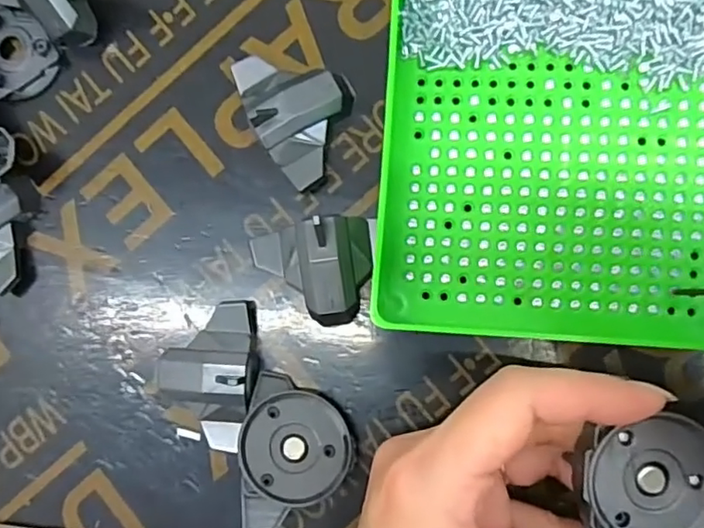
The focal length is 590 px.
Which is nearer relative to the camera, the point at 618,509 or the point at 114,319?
the point at 618,509

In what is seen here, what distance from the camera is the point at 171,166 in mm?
256

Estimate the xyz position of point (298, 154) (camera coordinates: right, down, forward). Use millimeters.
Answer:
(-22, -44, 243)

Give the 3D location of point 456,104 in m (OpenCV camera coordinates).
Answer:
(0.041, -0.062, 0.237)

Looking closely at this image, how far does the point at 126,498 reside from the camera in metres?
0.244

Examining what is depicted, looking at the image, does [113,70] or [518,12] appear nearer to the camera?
[518,12]

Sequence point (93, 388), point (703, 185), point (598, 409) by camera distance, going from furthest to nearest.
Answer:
point (93, 388)
point (703, 185)
point (598, 409)

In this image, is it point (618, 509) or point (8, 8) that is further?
point (8, 8)

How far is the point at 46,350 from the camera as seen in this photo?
25.4cm

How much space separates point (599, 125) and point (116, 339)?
0.706ft

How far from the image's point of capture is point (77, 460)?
0.247 m

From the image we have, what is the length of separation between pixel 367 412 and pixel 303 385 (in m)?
0.029

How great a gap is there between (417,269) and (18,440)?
18.7cm

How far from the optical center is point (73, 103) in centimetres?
26.1

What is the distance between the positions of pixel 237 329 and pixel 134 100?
110 millimetres

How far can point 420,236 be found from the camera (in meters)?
0.233

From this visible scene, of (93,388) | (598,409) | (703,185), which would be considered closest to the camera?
(598,409)

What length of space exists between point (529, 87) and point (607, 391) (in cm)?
12.1

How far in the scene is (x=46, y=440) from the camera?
0.818 feet

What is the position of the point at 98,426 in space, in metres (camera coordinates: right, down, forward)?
(-0.109, 0.070, 0.246)

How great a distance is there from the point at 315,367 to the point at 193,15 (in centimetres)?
16.1

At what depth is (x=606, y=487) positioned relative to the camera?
0.184 meters

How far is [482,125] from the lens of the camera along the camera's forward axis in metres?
0.234
